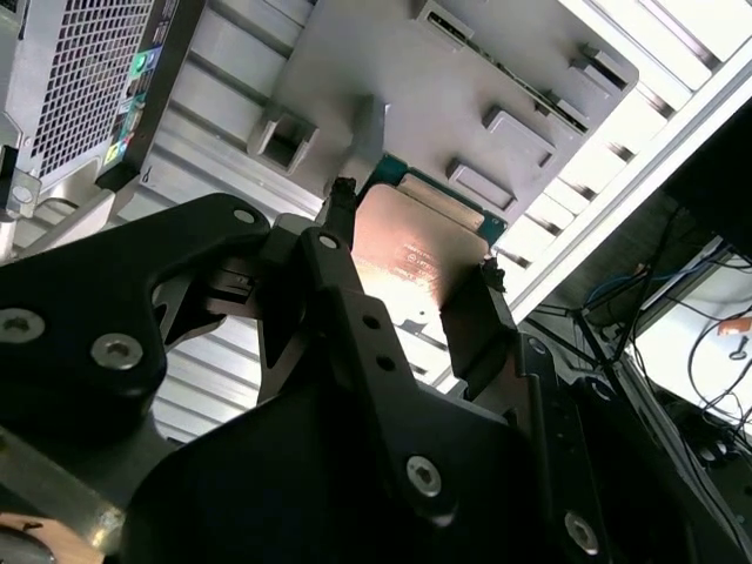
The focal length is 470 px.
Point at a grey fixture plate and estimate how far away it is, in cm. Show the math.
Pixel: (364, 47)
Edge pixels: (289, 111), (611, 111)
Span in the image = 611 - 289 = 322 px
Actual span ≈ 23.8 cm
Distance = focal length × actual span / span in the image = 470 × 23.8 / 322 = 34.7 cm
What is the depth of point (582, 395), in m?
0.108
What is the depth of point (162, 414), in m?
0.545
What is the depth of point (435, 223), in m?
0.139
